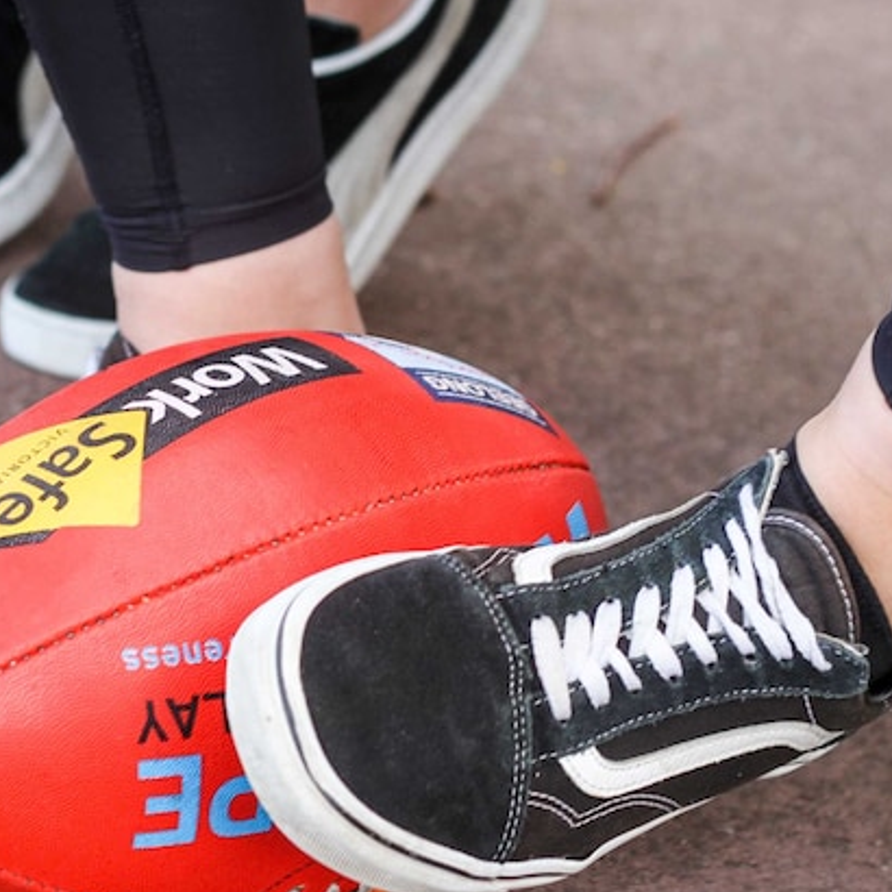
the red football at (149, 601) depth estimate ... 895 mm
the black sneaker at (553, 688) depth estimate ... 892 mm
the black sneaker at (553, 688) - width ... 102 mm
